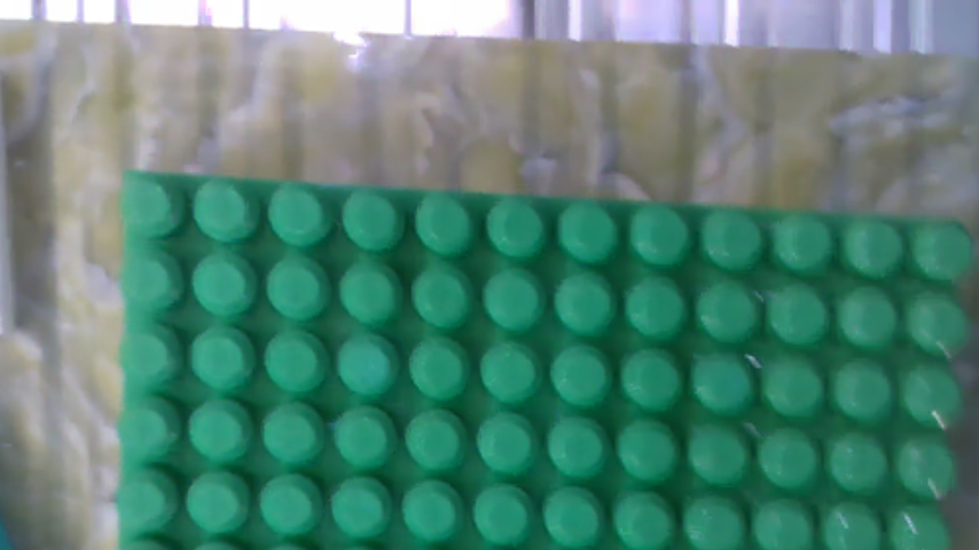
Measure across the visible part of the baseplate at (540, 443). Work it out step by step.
True size ≈ 37.3 cm
Edge pixels: (121, 418), (953, 468)
Apparent size = √((953 − 121)² + (468 − 418)²) = 834 px
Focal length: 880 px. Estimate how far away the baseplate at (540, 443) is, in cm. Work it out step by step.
Depth = focal length × true size ÷ apparent size = 880 × 37.3 ÷ 834 = 39.4 cm
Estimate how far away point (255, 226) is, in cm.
38.4
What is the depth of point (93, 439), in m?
0.445
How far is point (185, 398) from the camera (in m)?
0.392
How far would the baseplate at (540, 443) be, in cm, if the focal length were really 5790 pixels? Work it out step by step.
Depth = focal length × true size ÷ apparent size = 5790 × 37.3 ÷ 834 = 259.0 cm
